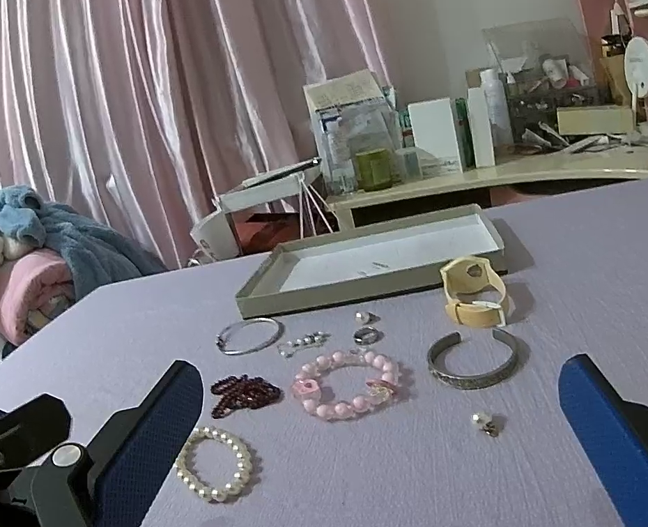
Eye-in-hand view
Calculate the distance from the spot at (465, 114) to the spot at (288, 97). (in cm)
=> I'd say 57.9 cm.
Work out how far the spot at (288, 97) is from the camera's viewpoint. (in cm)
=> Somewhere near 128.7 cm.
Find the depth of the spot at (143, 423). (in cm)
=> It's roughly 8.5 cm from the lens.
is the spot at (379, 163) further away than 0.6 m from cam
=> yes
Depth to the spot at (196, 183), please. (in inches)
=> 52.7 in or so.
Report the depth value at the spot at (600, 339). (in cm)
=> I'd estimate 26.6 cm.
